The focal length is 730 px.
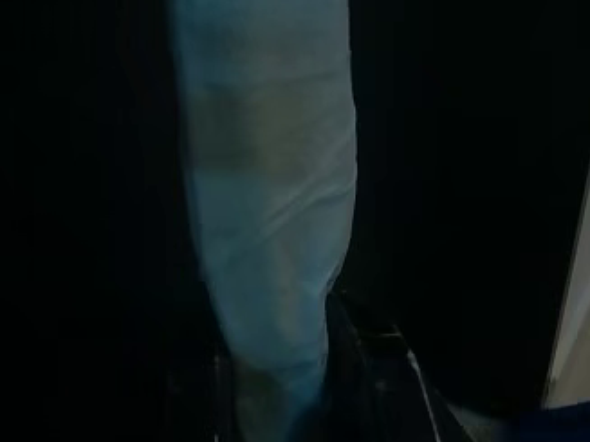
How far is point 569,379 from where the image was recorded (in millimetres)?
1032

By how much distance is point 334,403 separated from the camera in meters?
0.083

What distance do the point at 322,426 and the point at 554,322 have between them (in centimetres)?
81.2

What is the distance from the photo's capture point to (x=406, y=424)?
0.239 feet

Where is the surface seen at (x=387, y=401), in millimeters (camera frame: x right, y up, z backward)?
(9, -19, -74)

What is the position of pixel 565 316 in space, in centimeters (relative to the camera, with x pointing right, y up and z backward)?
(31.7, -11.4, -86.9)

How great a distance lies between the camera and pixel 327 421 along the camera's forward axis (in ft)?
0.274

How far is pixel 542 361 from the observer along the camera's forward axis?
34.39 inches

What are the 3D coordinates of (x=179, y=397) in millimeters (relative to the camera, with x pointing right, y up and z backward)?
(-12, -18, -73)

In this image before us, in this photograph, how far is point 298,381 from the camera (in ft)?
0.268

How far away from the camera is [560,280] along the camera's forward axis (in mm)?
809

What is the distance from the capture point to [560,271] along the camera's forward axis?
2.637 feet

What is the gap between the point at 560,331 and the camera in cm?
85.7

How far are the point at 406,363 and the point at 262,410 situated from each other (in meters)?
0.017
